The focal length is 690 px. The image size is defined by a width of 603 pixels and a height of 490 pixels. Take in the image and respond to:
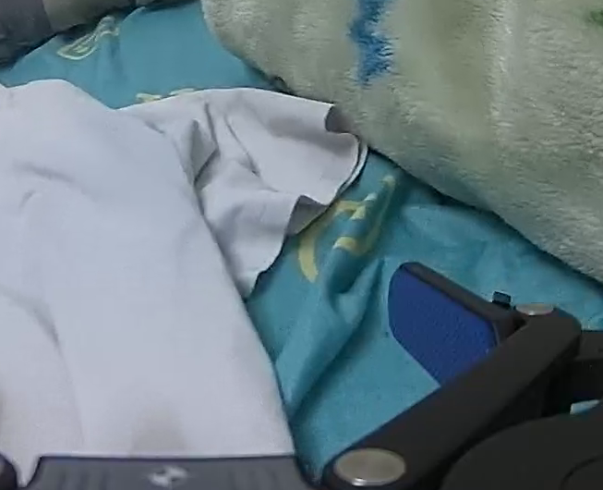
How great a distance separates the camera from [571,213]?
24.4 centimetres

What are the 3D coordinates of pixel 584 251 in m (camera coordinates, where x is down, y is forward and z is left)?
(0.007, 0.248, -0.108)

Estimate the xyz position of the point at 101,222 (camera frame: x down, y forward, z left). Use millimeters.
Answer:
(-9, 310, 93)

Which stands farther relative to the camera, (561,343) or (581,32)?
(581,32)

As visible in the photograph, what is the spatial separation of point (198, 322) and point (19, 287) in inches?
4.43

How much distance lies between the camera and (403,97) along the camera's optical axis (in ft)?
0.955

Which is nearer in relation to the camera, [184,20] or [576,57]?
[576,57]

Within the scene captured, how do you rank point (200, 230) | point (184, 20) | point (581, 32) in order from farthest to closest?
1. point (184, 20)
2. point (200, 230)
3. point (581, 32)

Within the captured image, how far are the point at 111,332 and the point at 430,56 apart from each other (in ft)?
0.547

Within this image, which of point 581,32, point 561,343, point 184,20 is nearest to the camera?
point 561,343

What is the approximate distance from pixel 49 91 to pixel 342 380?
326mm

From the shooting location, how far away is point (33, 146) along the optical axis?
15.73 inches

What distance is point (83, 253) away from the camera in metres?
0.295

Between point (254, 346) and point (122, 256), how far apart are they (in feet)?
0.269

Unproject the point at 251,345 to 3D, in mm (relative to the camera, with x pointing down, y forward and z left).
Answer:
(35, 237, 16)

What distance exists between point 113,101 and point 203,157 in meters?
0.164

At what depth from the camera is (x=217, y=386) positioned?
0.732 feet

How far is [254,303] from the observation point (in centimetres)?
29.1

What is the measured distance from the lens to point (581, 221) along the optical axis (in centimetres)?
24.1

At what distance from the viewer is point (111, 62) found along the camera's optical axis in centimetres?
54.1

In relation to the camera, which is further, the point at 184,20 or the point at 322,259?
the point at 184,20

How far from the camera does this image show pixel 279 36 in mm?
347

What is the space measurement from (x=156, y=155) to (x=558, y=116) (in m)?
0.188
